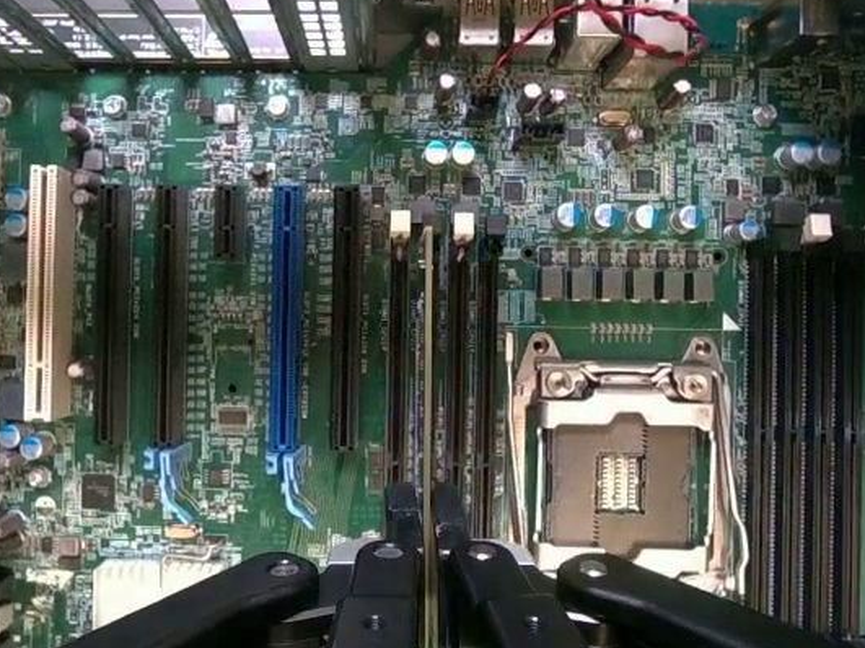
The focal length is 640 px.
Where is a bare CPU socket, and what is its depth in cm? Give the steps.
Location: (616, 463)
Edge pixels: (539, 453), (715, 457)
Size in the image = sqrt((715 - 539)^2 + (457 - 453)^2) = 176 px
Actual size: about 6.1 cm
Depth = focal length * actual size / size in the image = 640 * 6.1 / 176 = 22.2 cm
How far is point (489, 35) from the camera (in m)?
0.209
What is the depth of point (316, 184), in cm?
22.6
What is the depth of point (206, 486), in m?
0.225
